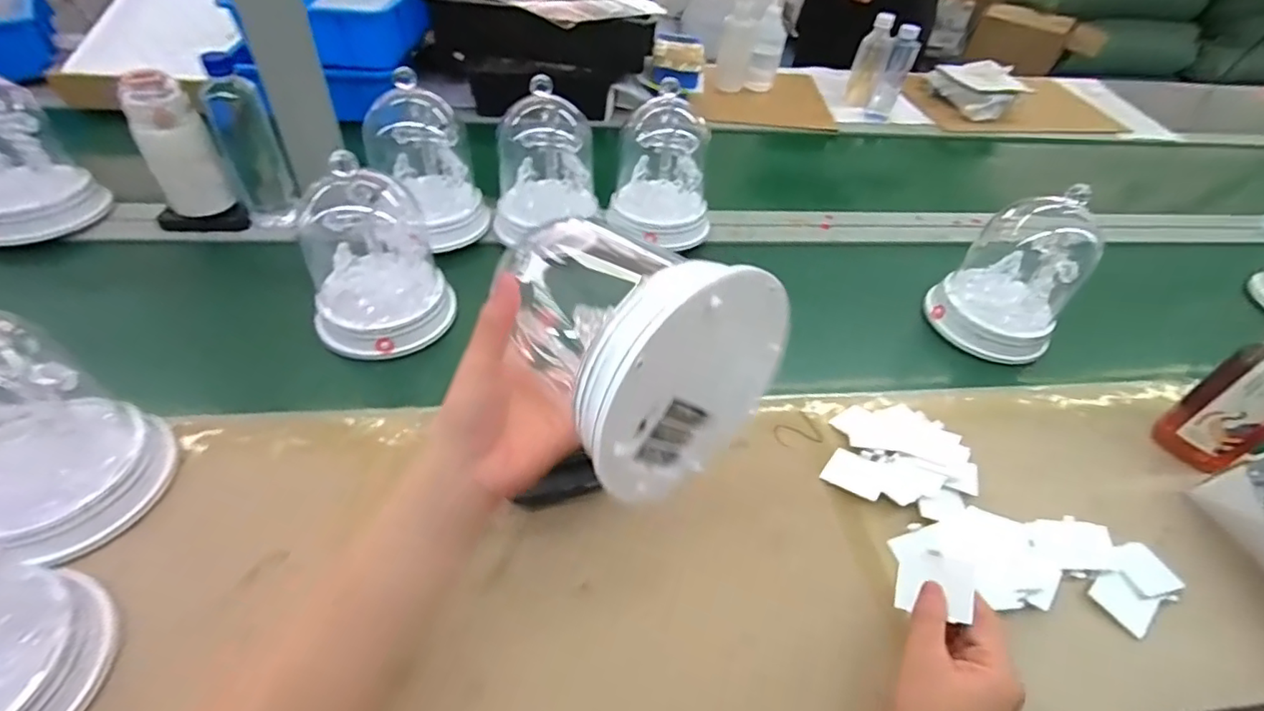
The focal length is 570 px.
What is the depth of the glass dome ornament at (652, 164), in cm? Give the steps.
Edge pixels: (675, 78), (647, 241)
Physical size ≈ 22.9 cm
Size in pixels = sqrt((675 - 647)^2 + (241 - 78)^2) = 165 px
Depth = focal length * physical size / size in pixels = 570 * 22.9 / 165 = 79.1 cm
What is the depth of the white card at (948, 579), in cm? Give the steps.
Edge pixels: (895, 588), (975, 588)
Physical size ≈ 6.3 cm
Size in pixels = 975 - 895 = 80 px
Depth = focal length * physical size / size in pixels = 570 * 6.3 / 80 = 44.9 cm
